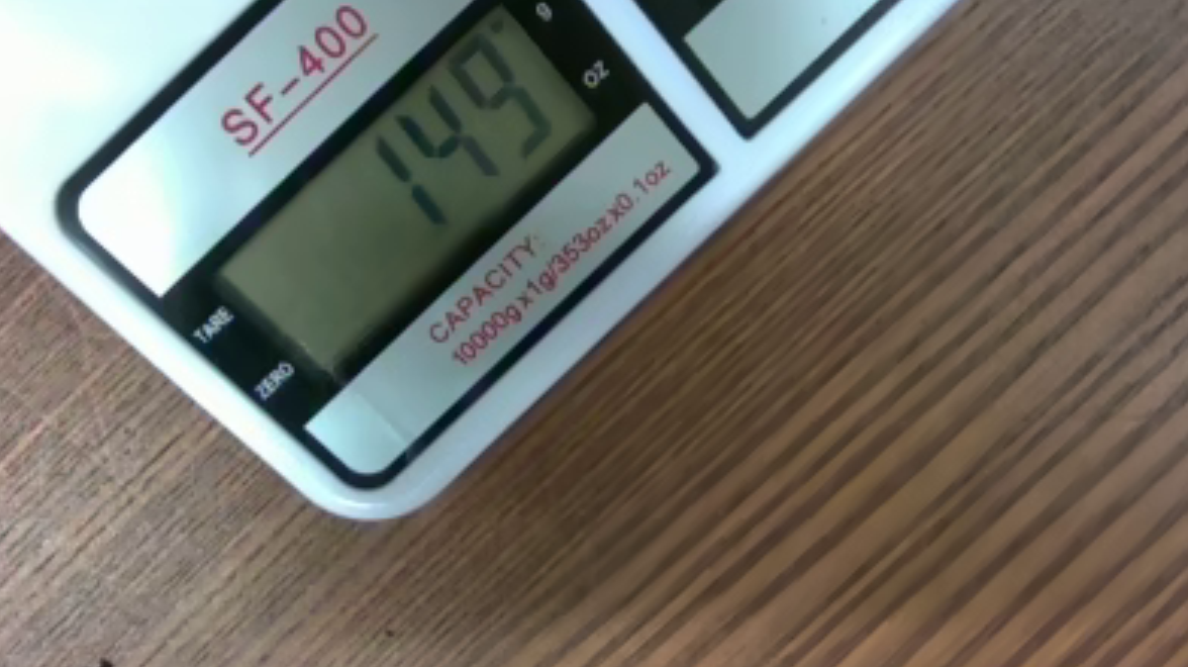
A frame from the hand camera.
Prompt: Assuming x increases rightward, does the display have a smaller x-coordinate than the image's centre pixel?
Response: yes

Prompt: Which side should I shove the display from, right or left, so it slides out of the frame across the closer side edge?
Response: right

